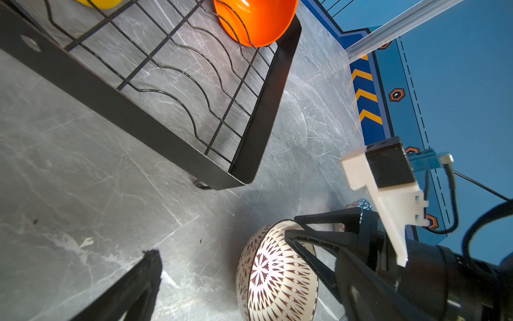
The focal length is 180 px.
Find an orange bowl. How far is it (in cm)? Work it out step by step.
Position in the image: (266, 16)
Edges: (221, 23), (290, 23)
Apparent size = 290 − 221 = 69 px
Physical size ≈ 9.9 cm
Depth = focal length × physical size / apparent size = 180 × 9.9 / 69 = 25.8 cm
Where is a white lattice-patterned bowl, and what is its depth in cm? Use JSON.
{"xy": [276, 282], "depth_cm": 22.9}
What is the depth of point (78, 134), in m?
0.145
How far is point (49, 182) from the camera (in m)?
0.130
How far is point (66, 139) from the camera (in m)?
0.140
